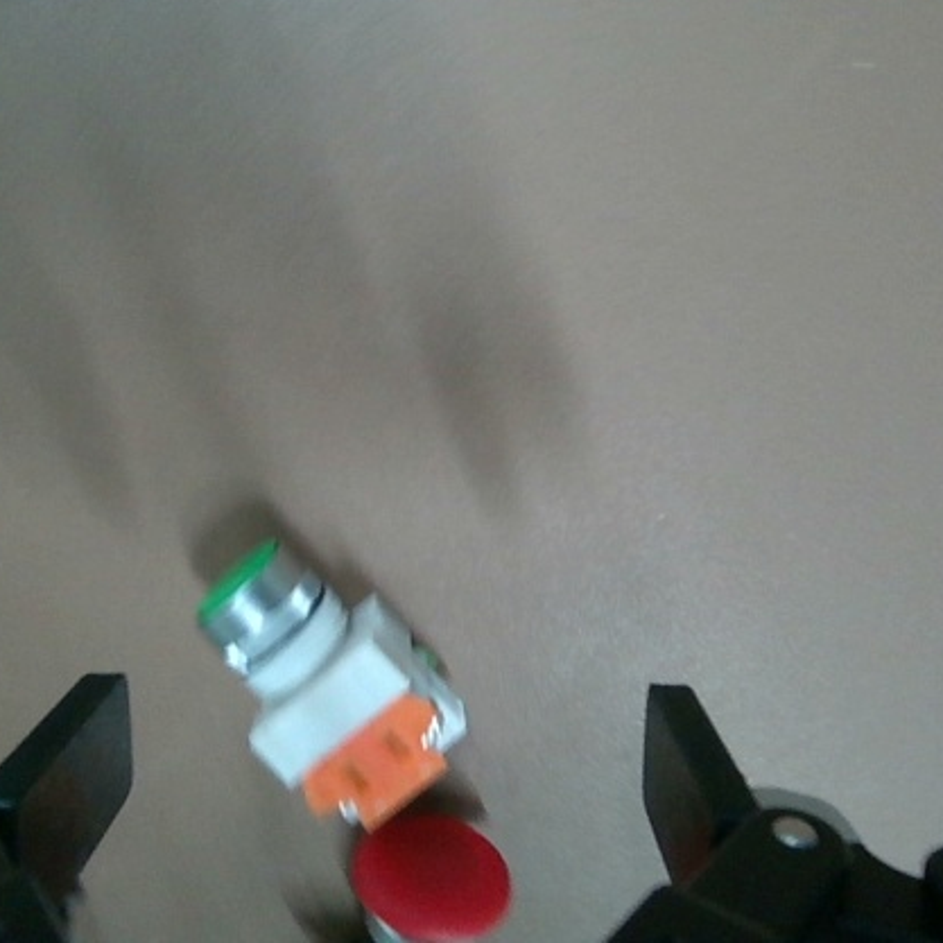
> If the gripper ignored the item closer to the image's bottom edge, which of the red-capped button seen at (x=430, y=878) or the white-bodied button seen at (x=329, y=679) would it pick?
a) the red-capped button
b) the white-bodied button
b
> If you index the photo as a matrix with rows counted from the top, does the red-capped button seen at (x=430, y=878) sit in an earlier row than the white-bodied button seen at (x=329, y=679)?
a) yes
b) no
b
> Should the camera pan right to bring the white-bodied button seen at (x=329, y=679) to the centre of the shot?
a) yes
b) no
b
